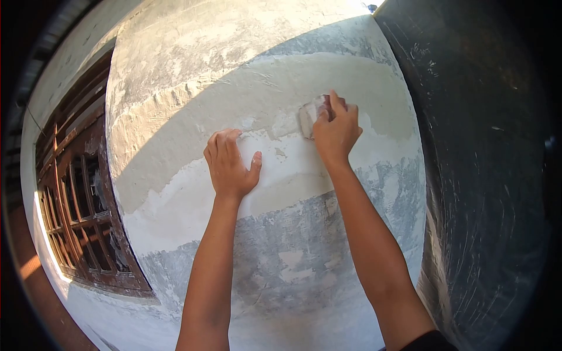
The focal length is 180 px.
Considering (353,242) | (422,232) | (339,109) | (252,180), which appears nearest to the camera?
(353,242)

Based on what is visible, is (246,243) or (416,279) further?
(416,279)

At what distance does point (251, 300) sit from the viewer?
0.398 metres

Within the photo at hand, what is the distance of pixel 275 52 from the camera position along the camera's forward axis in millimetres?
348

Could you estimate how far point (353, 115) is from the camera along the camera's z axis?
0.288 metres

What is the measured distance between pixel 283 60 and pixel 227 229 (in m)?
0.381

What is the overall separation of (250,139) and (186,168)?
0.155m

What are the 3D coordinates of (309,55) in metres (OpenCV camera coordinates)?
(0.070, -0.301, 0.355)

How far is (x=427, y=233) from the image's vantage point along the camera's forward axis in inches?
22.22

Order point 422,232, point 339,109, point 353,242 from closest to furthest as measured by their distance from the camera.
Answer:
point 353,242
point 339,109
point 422,232

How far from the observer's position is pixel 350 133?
0.278 metres

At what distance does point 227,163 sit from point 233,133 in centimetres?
5.5

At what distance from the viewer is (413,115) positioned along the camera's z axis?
394 millimetres

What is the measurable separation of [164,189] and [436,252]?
3.276ft

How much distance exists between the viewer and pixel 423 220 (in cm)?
43.0

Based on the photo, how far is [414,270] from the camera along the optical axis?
17.31 inches

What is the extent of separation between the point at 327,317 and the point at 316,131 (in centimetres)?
53.7

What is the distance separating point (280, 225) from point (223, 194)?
14.4 centimetres

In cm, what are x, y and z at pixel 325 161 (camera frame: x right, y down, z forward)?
(7.2, -2.9, 28.3)

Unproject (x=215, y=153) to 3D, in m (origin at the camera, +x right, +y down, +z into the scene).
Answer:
(-0.122, -0.049, 0.317)

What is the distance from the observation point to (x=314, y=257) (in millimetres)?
402

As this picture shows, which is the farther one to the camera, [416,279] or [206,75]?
[416,279]

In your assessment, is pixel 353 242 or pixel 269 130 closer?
pixel 353 242
